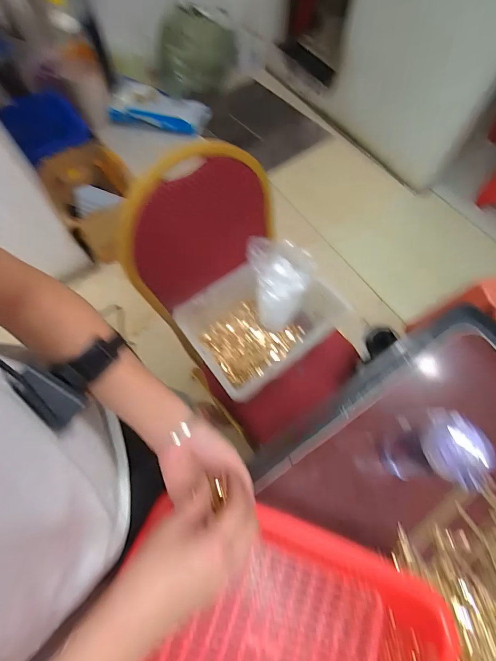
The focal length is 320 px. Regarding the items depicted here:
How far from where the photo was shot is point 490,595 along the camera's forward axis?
49.8 centimetres

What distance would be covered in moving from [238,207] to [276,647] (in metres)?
0.732

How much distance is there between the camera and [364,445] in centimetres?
60.2

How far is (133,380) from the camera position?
1.228ft

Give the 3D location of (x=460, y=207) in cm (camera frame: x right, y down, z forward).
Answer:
(124.5, -73.6, 174.0)

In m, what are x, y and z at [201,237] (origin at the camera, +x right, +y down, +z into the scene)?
(-0.101, -0.216, 0.708)

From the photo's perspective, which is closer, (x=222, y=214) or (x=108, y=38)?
(x=222, y=214)

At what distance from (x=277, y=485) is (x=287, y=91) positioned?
250.8cm

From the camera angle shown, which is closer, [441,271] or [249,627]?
[249,627]

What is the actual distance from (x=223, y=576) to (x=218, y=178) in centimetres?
64.5

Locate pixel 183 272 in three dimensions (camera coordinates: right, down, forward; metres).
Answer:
(-0.153, -0.147, 0.769)

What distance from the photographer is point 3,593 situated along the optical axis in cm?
29.2

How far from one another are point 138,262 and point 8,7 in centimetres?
142.7

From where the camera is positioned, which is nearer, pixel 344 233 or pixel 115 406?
pixel 115 406

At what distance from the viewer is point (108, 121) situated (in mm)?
1968

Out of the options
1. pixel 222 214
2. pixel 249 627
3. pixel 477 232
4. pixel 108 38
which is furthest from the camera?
pixel 108 38

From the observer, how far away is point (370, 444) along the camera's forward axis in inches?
23.68

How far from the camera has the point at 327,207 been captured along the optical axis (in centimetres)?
204.1

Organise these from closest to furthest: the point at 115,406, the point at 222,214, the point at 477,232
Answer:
the point at 115,406
the point at 222,214
the point at 477,232

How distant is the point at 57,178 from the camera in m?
1.557

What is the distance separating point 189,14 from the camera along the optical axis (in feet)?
5.686

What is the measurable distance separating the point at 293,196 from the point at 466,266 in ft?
3.672

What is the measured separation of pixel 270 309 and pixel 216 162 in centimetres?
39.6
